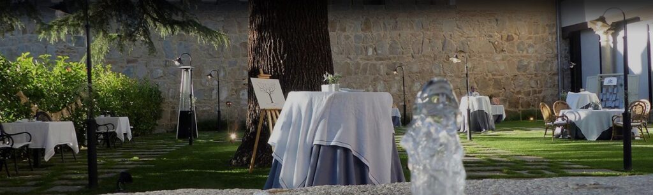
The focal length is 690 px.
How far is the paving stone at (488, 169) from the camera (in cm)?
590.2
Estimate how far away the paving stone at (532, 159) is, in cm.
684.0
